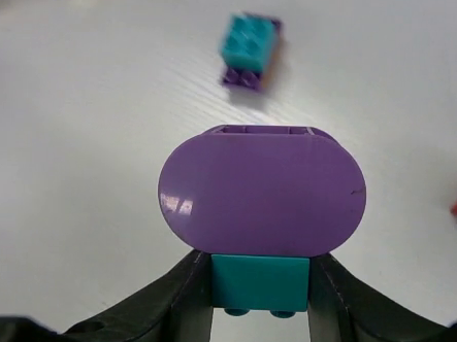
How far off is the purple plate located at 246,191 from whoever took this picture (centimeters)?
11.9 cm
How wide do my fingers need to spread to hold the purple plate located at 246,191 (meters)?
0.039 m
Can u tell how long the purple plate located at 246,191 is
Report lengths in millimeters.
60 mm
